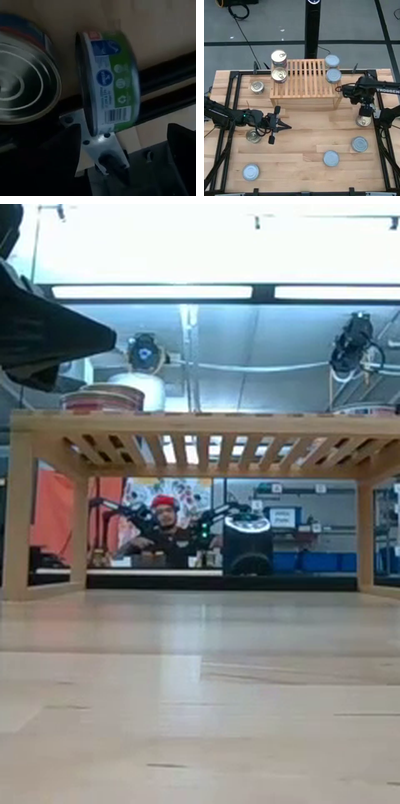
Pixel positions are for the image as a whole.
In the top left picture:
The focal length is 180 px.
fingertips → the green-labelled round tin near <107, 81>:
0.03 m
